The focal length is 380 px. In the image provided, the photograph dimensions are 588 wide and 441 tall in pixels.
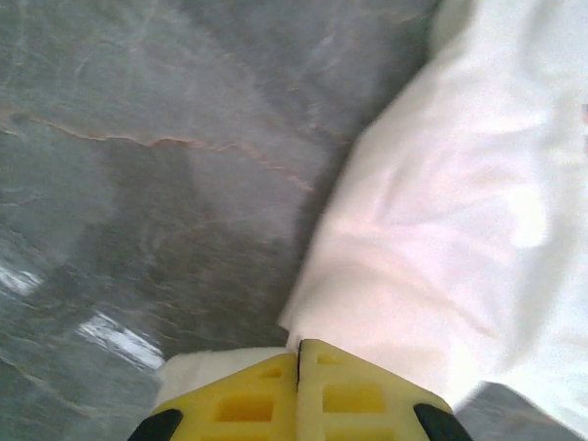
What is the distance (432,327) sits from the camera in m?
0.19

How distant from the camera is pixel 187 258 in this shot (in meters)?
0.16

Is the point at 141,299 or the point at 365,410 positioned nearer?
the point at 365,410

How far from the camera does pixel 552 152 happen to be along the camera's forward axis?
0.659ft

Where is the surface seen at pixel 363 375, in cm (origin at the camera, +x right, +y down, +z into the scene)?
(1.4, 3.0, 7.4)

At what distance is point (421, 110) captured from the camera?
0.17 m

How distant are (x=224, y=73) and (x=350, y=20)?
0.203 feet

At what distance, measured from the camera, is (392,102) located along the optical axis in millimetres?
179

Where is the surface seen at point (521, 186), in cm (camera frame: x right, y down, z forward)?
(11.7, -1.8, 19.5)

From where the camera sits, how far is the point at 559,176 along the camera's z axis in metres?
0.20

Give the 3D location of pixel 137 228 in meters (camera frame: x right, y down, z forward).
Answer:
(-0.061, 0.003, 0.149)

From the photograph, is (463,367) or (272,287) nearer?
(272,287)

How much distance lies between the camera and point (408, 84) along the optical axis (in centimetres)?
18.1

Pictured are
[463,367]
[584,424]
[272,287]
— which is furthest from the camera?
[584,424]

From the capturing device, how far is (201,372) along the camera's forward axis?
0.16 m

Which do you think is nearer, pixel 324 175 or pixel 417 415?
pixel 417 415

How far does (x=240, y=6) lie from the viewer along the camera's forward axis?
0.15m

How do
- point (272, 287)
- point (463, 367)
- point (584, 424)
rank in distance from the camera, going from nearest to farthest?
point (272, 287), point (463, 367), point (584, 424)

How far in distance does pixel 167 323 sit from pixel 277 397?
10.3 centimetres

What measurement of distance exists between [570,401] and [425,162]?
204mm

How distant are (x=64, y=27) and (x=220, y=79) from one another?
0.06 metres

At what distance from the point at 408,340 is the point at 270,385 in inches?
5.09

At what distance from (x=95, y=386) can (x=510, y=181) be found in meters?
0.21
